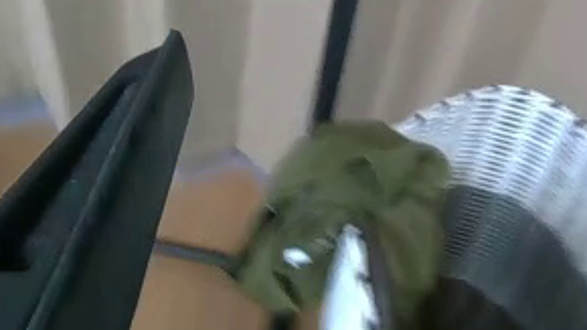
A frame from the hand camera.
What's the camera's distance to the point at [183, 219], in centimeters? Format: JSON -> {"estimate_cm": 100.7}
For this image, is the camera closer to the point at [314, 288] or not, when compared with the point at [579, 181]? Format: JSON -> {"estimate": true}
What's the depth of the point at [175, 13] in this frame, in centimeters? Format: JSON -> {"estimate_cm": 89.2}
